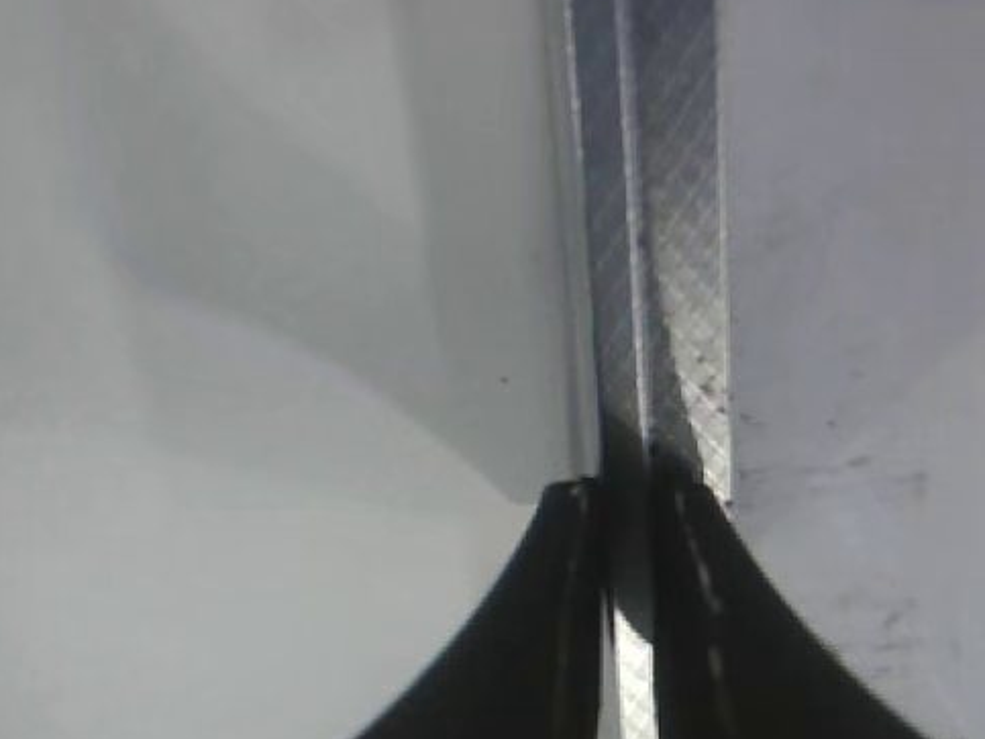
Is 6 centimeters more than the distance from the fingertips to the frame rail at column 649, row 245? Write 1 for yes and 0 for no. 1
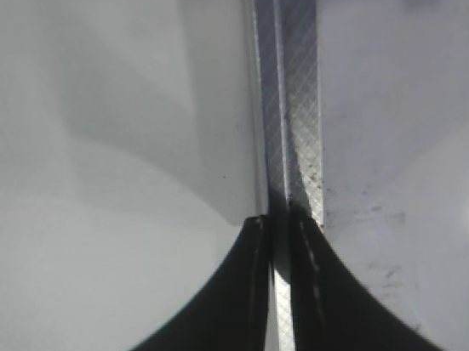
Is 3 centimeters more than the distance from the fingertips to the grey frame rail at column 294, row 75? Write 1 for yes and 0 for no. 0
